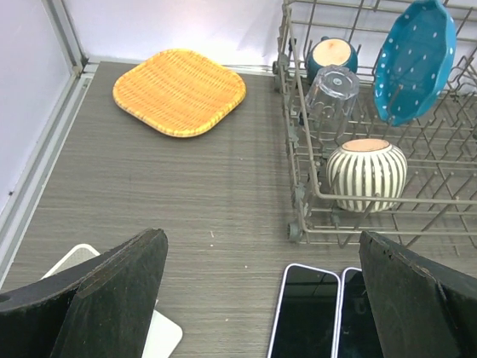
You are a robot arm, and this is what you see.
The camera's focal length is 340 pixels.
* **L/R offset from the jaws to the phone near 300,355:** right by 1.5 in
* **gripper advance needed to reach the phone near 300,355:** 0.8 in
